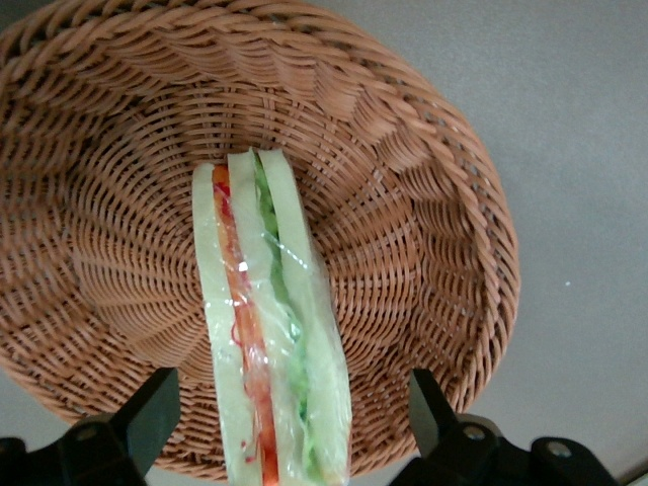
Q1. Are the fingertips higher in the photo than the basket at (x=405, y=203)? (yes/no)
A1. no

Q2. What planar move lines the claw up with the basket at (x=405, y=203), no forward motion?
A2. 2.2 in right and 2.7 in up

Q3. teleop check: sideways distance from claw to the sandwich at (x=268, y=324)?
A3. 0.4 in left

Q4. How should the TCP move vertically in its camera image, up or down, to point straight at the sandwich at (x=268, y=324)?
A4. up

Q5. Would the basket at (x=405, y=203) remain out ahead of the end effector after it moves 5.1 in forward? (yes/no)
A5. no

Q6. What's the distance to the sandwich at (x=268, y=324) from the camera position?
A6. 6.3 in

